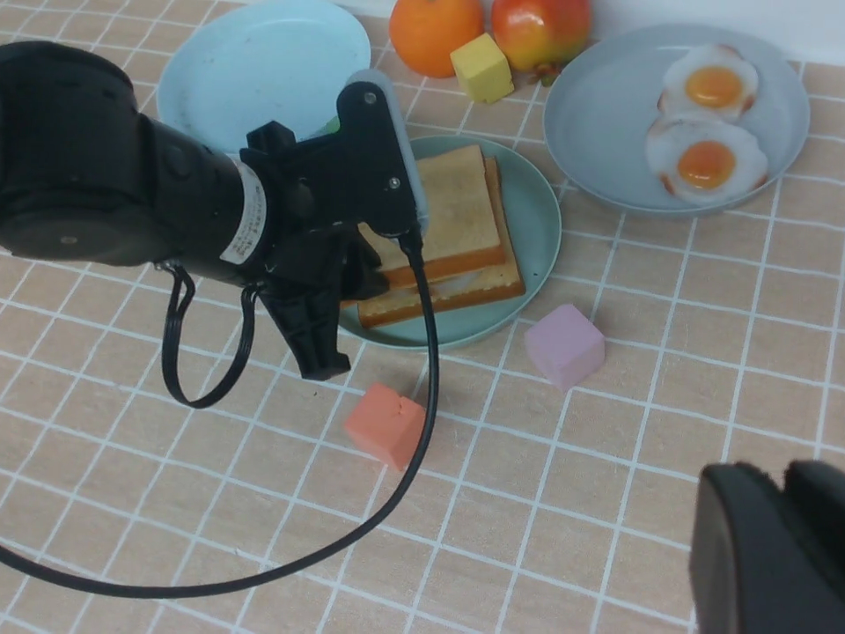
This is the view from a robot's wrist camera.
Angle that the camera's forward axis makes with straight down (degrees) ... 34°
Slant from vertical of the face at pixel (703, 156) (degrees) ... 85°
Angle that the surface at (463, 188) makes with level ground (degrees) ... 4°
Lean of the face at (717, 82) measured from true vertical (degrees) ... 85°
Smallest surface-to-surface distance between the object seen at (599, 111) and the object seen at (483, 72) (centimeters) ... 3.6 cm
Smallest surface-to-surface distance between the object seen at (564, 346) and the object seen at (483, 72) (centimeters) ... 22.5 cm
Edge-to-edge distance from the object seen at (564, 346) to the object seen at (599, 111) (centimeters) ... 10.3 cm
